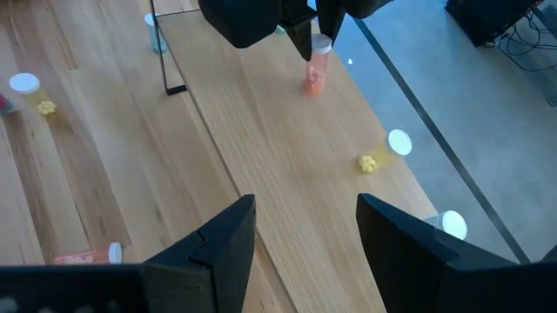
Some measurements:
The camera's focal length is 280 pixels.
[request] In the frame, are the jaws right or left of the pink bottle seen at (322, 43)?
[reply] left
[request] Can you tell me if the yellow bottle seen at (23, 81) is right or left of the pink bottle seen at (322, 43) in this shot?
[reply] left
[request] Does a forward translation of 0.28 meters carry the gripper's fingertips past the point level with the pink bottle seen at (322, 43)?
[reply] Yes.
